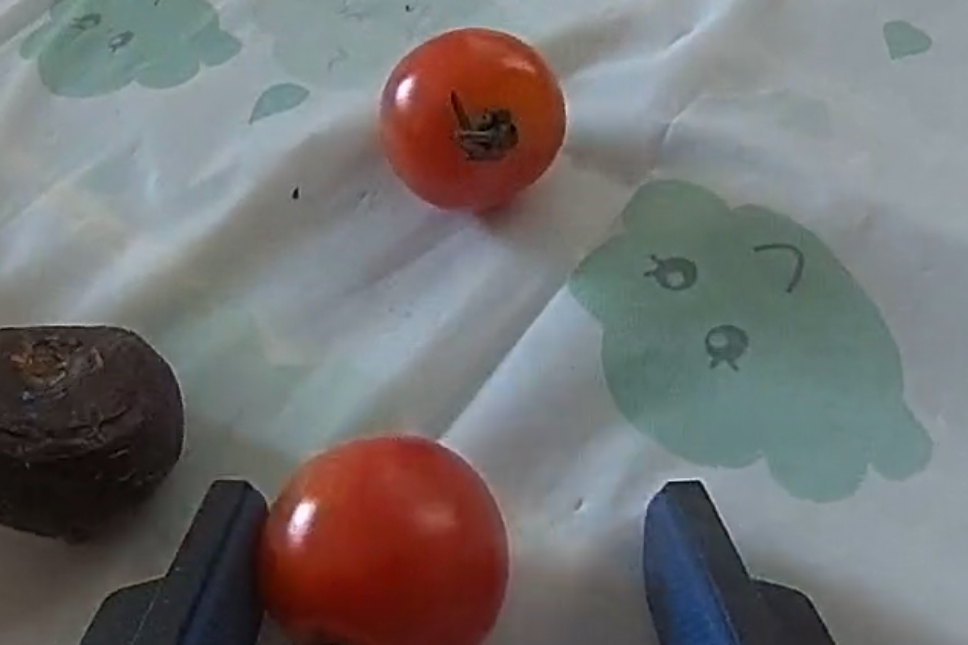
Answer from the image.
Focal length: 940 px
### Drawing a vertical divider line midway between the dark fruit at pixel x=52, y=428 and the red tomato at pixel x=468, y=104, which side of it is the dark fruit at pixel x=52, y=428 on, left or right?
Left

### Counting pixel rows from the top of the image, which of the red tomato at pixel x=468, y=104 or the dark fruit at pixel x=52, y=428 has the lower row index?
The red tomato

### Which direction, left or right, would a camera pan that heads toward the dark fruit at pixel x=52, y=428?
Left

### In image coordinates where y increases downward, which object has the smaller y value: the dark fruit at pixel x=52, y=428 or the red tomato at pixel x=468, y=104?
The red tomato

